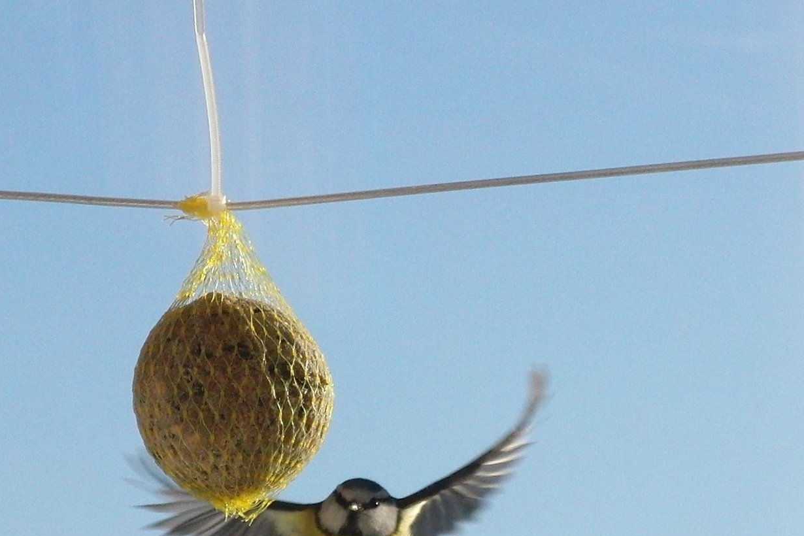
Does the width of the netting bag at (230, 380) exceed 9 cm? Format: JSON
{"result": false}
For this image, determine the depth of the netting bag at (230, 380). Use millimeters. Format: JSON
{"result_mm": 571}
